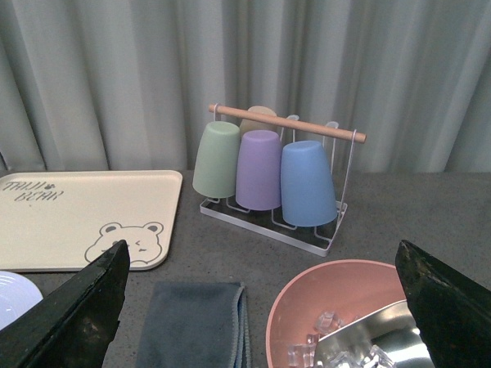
Suppose the wooden handle seen at column 335, row 132 were carried across to the other side of the gripper. Would the gripper then be to the right of it, as the camera sees it?
Answer:
yes
Which way, left or right, is the wrong direction to pan the camera to centre the wooden handle seen at column 335, row 132?
Answer:
left
